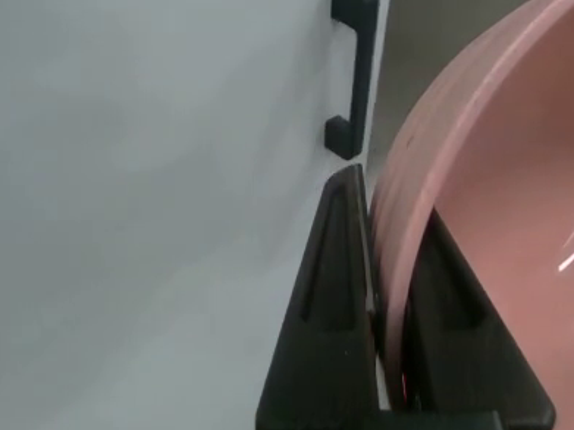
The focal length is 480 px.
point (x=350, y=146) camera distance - 29 centimetres.
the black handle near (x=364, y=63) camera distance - 26 centimetres.
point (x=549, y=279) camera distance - 14 centimetres.
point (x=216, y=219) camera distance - 29 centimetres.
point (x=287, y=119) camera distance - 28 centimetres.
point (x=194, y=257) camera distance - 30 centimetres.
